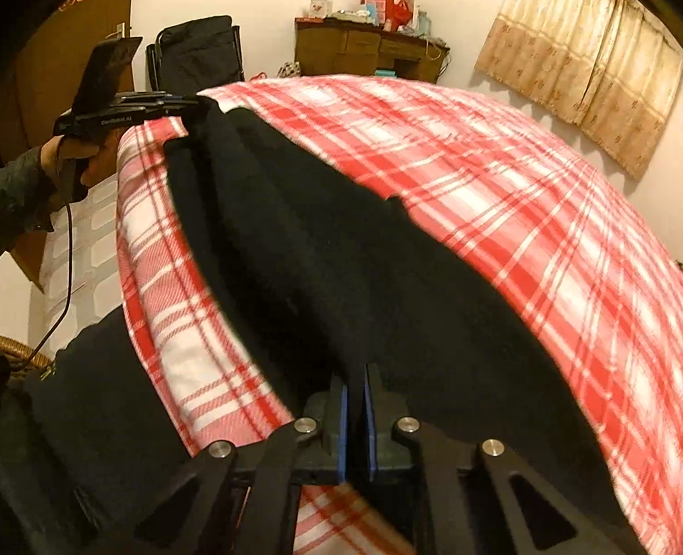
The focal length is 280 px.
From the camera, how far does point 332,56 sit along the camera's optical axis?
142.6cm

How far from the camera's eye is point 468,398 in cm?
14.9

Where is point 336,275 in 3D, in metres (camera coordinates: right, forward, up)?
(-0.003, 0.188, 0.001)

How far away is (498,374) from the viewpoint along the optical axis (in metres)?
0.159

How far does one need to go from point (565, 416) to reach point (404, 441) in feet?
0.573

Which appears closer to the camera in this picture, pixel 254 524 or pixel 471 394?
pixel 254 524

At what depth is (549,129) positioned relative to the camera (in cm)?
146.6

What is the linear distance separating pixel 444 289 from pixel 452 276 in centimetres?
1.4

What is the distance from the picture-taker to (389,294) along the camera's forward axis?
0.609 feet

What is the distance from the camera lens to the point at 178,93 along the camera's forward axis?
1.272 metres

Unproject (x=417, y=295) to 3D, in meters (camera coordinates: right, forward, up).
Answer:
(0.052, 0.187, -0.012)

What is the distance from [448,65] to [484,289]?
105.85 inches

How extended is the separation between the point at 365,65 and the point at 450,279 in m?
1.968

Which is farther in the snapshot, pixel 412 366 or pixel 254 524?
pixel 412 366

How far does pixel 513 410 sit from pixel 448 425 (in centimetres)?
5.5

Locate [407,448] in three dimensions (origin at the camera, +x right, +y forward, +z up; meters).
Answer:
(0.021, 0.075, -0.054)

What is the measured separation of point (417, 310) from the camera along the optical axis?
0.181 m

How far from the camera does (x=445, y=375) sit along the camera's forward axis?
0.514 feet

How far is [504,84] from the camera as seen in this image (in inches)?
60.10
